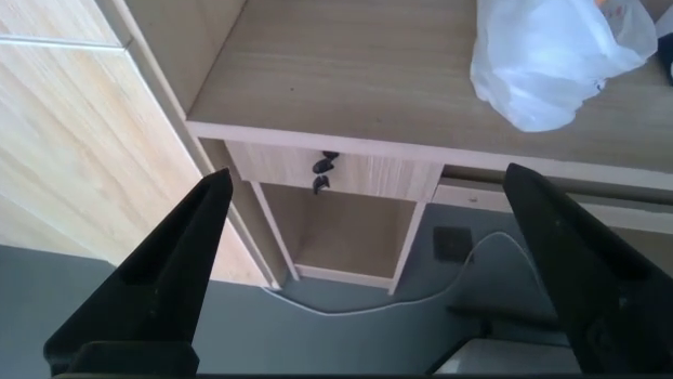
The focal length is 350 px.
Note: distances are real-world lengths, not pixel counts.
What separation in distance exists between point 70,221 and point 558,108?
2.925 ft

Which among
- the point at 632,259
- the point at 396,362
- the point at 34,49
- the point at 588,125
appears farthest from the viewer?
the point at 396,362

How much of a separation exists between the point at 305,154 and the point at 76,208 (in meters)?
0.51

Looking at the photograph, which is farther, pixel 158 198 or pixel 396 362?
pixel 396 362

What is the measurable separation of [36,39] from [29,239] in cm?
80.9

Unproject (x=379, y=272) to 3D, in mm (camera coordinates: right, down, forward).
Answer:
(113, 224, 938)

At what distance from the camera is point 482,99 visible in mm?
432

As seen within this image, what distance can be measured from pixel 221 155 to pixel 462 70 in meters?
0.36

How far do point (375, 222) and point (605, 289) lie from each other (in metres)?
0.93

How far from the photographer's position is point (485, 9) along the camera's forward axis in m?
0.43

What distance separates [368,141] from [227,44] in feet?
0.87

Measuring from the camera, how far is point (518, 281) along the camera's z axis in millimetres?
1028

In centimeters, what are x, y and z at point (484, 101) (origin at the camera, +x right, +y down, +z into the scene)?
(18.3, -10.9, 43.6)

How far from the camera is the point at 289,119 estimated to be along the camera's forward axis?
42.6 cm

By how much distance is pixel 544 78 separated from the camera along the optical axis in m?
0.34

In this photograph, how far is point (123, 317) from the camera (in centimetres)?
7.1

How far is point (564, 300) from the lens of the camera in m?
0.10

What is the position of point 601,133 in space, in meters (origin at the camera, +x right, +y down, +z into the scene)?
(0.311, -0.066, 0.412)

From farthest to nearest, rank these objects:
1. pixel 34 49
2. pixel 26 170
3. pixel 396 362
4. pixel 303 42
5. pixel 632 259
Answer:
pixel 396 362 → pixel 26 170 → pixel 303 42 → pixel 34 49 → pixel 632 259

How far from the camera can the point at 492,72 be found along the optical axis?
377mm

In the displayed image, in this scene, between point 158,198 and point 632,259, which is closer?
point 632,259

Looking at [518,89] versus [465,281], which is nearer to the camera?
[518,89]

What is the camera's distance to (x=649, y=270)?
79 millimetres
